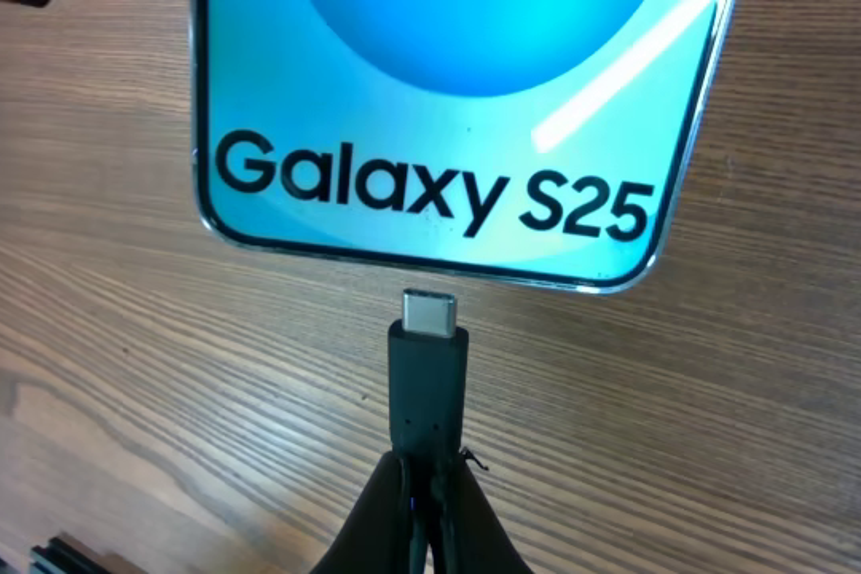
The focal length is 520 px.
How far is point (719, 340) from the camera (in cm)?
21.4
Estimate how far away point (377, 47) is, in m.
0.068
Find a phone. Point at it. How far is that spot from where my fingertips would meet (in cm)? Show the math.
Where the fingertips would meet: pixel (422, 475), depth ~ 9.5 cm
Phone: pixel (452, 136), depth ~ 7.1 cm
Forward = object depth - fingertip depth = 7.1 - 9.5 = -2.4 cm
Right of the fingertips ~ 0.4 cm
Down from the fingertips ~ -5.5 cm
Straight-line distance = sqrt(forward**2 + right**2 + down**2) = sqrt((-2.4)**2 + 0.4**2 + (-5.5)**2) = 6.0 cm
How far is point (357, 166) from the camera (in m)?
0.072
